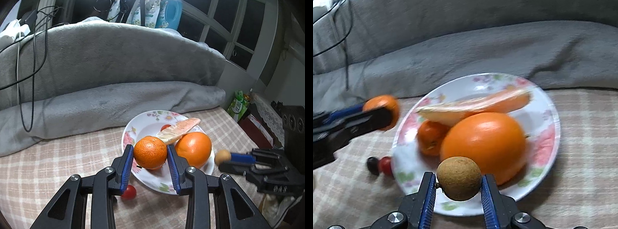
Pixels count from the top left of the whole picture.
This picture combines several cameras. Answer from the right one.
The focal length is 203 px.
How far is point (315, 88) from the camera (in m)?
0.410
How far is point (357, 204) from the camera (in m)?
0.228
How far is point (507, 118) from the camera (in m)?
0.158
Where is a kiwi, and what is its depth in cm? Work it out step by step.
Position in the image: (460, 178)
Edge pixels: (451, 157), (469, 199)
Size in pixels = sqrt((469 - 451)^2 + (199 - 157)^2) = 46 px
Physical size ≈ 2.7 cm
Depth = focal length * physical size / size in pixels = 203 * 2.7 / 46 = 11.9 cm
